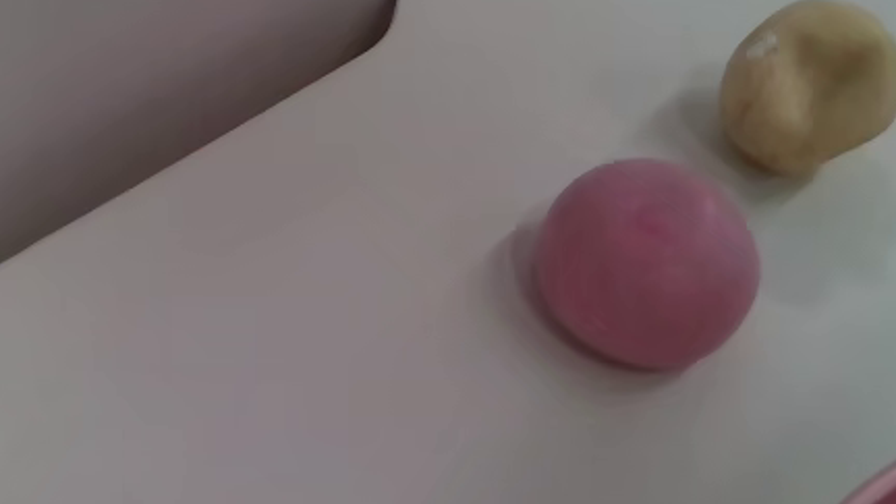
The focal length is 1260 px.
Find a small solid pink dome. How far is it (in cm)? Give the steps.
Location: (646, 262)
Edges: (549, 213), (747, 313)
Size in pixels = sqrt((747 - 549)**2 + (313 - 213)**2) = 222 px
Real size ~ 6.4 cm
Depth = focal length * real size / size in pixels = 1260 * 6.4 / 222 = 36.3 cm
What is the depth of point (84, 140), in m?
0.398
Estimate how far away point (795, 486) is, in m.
0.360
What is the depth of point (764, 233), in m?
0.427
